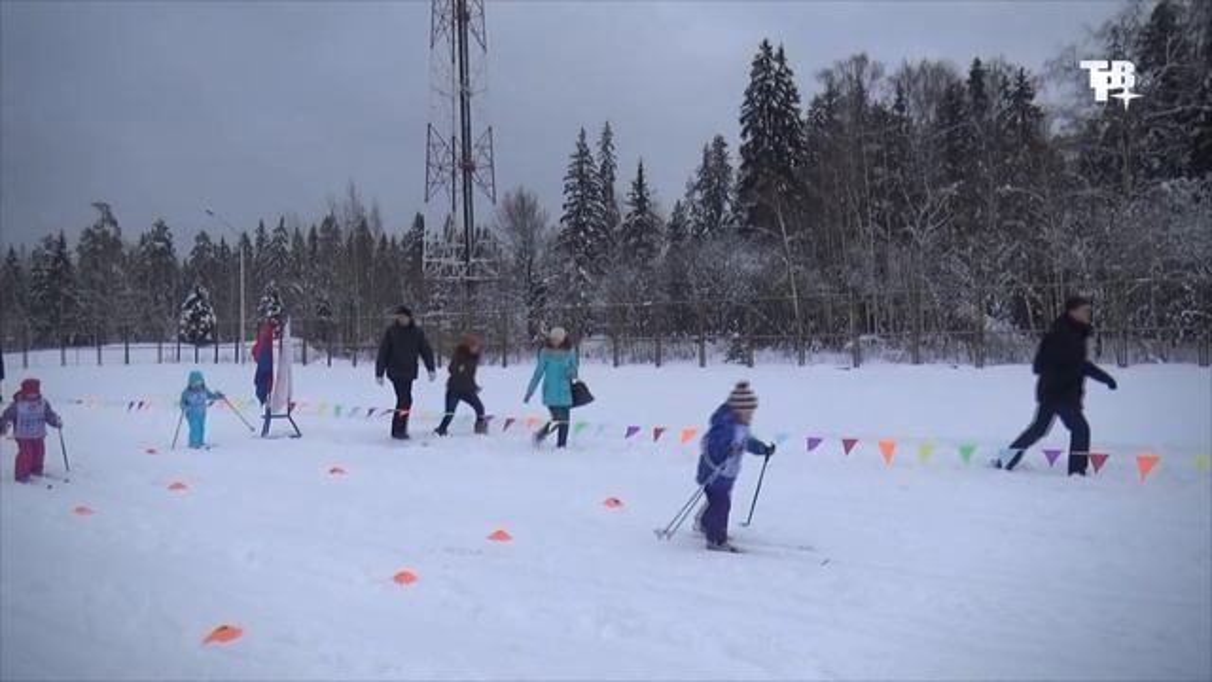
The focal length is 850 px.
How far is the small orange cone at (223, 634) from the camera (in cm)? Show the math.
Endpoints: (205, 636), (243, 632)
Actual size ≈ 22.9 cm
Size in pixels = √((243 − 205)² + (636 − 632)²) = 38 px
Distance from the camera = focal length × actual size / size in pixels = 850 × 22.9 / 38 = 512.2 cm
